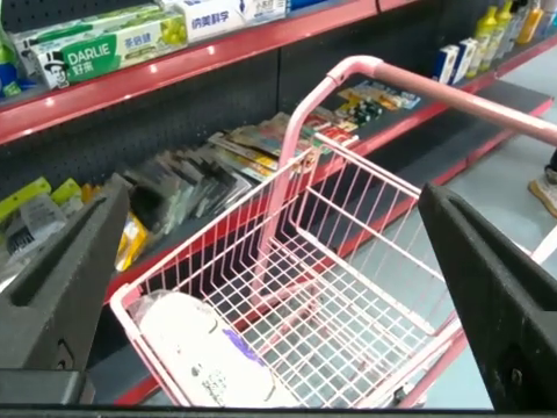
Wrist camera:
What's the distance from my viewpoint to the white pack seen at column 197, row 347? Answer in m.

0.438

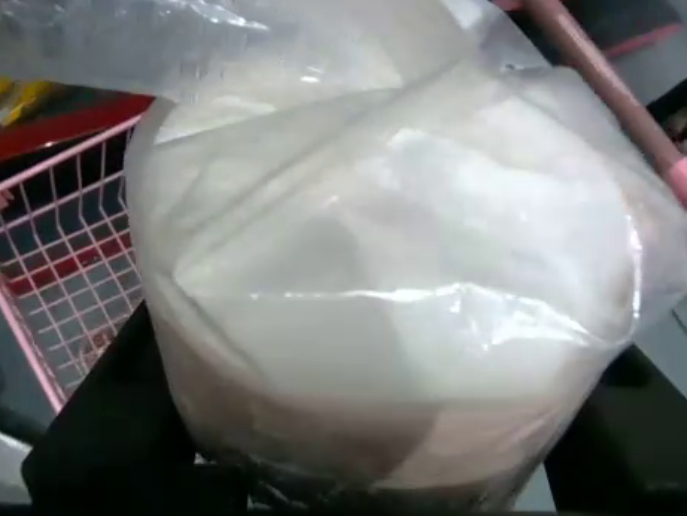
What's the distance from my viewpoint to the spot at pixel column 90, row 120? Answer in m.

0.703

